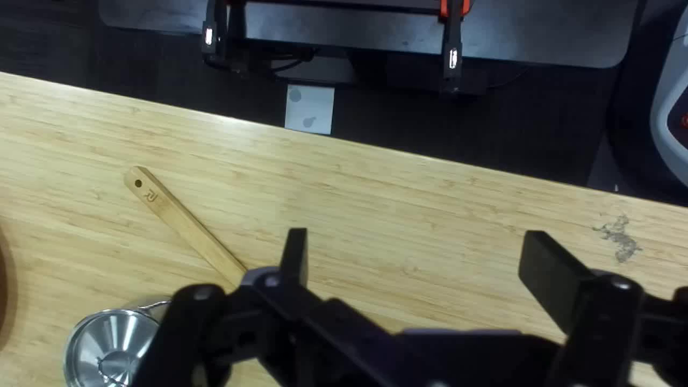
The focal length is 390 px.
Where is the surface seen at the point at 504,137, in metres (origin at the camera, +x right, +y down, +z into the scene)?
(0.479, -0.171, 1.170)

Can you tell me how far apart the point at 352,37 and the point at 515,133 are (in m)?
0.891

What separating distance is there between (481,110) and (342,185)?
3.092 ft

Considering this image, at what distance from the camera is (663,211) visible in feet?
1.062

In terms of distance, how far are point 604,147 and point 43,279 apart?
1303mm

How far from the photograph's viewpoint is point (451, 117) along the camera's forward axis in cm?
118.6

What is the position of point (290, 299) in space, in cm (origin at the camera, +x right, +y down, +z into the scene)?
(-1.4, 2.8, 10.6)

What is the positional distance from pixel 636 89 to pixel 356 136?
0.751m

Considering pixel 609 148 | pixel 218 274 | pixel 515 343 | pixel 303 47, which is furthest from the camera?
pixel 609 148

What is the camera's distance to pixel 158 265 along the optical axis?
1.306ft

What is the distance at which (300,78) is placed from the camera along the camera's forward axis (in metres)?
1.201

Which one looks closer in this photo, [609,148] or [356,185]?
[356,185]

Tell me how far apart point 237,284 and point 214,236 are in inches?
2.02

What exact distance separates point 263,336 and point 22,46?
70.48 inches

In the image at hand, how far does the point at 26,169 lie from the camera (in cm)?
40.6

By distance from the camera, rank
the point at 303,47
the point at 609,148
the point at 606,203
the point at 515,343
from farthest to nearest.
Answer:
the point at 609,148 → the point at 303,47 → the point at 606,203 → the point at 515,343

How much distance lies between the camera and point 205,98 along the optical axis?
1311 mm

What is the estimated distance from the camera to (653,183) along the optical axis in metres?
1.022

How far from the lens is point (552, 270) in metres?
0.137

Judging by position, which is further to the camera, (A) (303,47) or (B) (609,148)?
(B) (609,148)

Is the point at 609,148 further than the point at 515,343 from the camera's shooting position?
Yes

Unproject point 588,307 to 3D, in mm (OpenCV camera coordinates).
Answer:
(60, 27, 97)

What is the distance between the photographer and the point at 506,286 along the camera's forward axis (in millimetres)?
350
